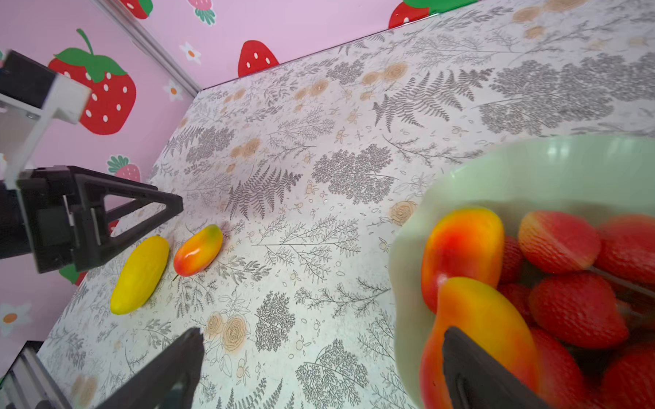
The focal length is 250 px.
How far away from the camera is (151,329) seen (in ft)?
1.241

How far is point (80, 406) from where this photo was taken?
0.369 metres

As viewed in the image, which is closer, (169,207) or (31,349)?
(169,207)

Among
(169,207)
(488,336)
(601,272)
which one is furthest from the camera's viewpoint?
(169,207)

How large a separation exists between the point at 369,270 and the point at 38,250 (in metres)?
0.276

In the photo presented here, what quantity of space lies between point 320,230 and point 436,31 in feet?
1.168

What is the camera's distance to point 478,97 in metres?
0.308

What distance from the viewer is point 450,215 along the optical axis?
189 mm

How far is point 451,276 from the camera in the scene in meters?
0.165

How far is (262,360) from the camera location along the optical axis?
27.6cm

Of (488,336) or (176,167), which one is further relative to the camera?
(176,167)

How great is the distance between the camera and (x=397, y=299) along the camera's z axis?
18.1cm

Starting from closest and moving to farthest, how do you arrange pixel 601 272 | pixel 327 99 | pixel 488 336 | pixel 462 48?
1. pixel 488 336
2. pixel 601 272
3. pixel 462 48
4. pixel 327 99

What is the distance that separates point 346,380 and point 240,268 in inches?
7.92

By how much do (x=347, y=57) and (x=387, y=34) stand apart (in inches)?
3.19

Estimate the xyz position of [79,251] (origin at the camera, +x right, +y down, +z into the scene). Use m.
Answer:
(-0.189, 0.034, 0.183)

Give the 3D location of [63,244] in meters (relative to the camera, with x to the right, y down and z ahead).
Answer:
(-0.200, 0.029, 0.182)

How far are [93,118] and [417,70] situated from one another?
762mm

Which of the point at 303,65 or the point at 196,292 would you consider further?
the point at 303,65

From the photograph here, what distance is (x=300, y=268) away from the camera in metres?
0.309

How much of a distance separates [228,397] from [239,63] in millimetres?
720

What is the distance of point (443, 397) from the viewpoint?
125 millimetres

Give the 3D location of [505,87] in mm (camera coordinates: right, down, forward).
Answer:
(214, -132, 298)
